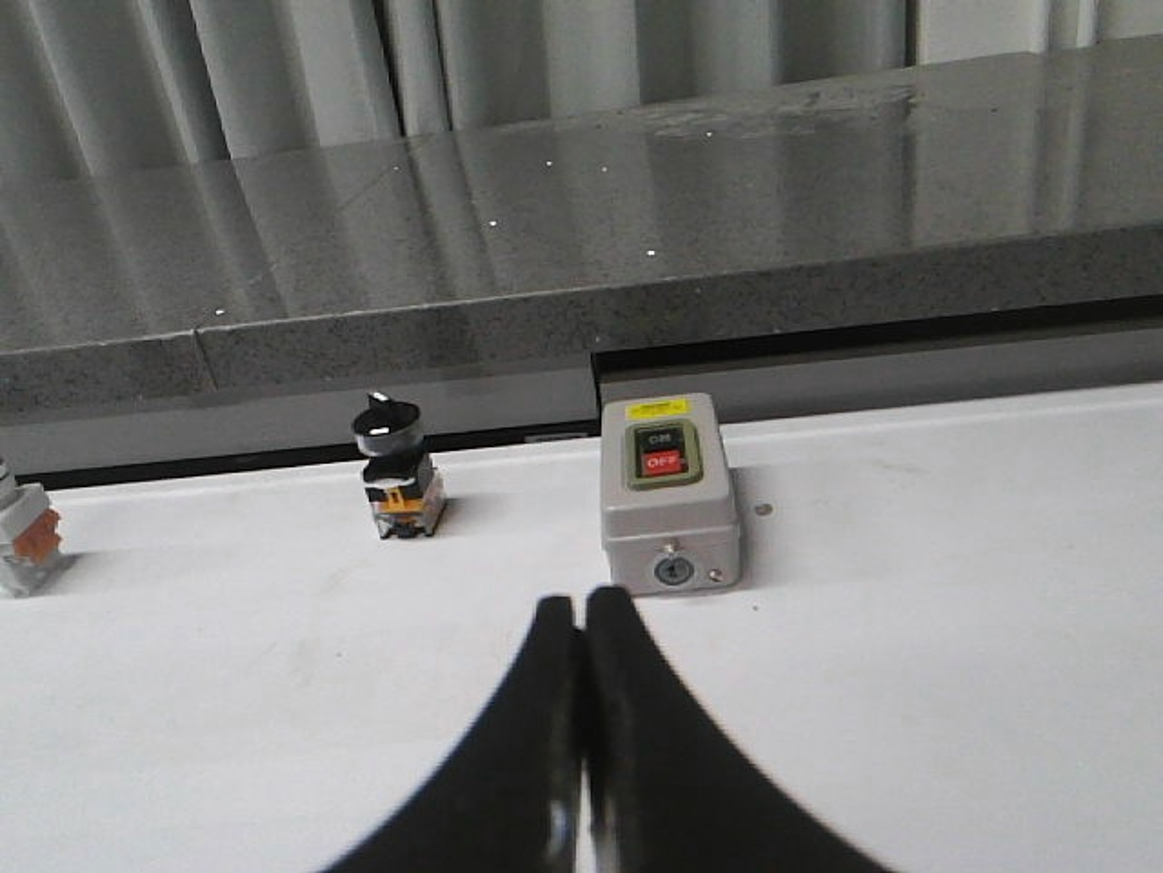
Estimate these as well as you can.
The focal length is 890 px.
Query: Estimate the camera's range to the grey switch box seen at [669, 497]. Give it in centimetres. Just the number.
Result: 37.4
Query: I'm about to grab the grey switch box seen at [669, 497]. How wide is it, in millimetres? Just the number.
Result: 58
